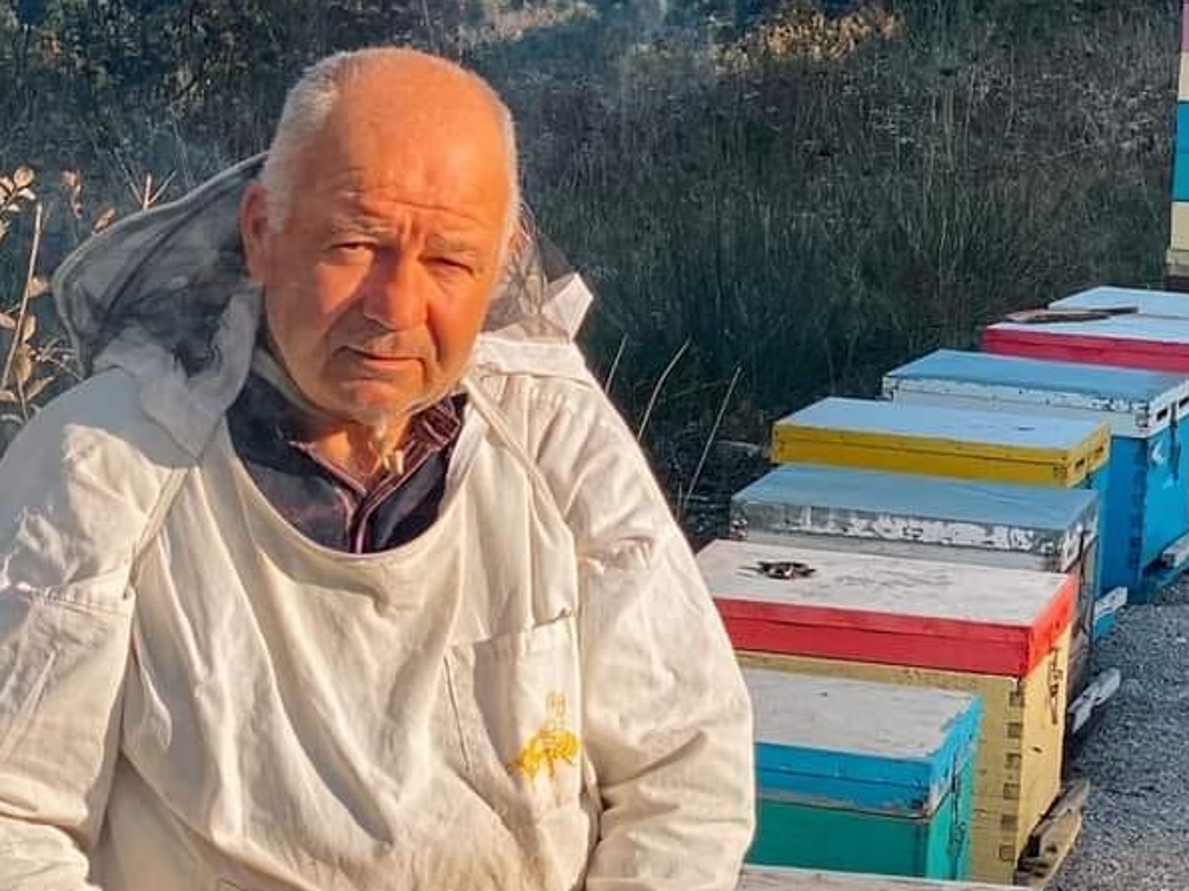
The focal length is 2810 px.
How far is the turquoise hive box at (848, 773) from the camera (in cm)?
367.4
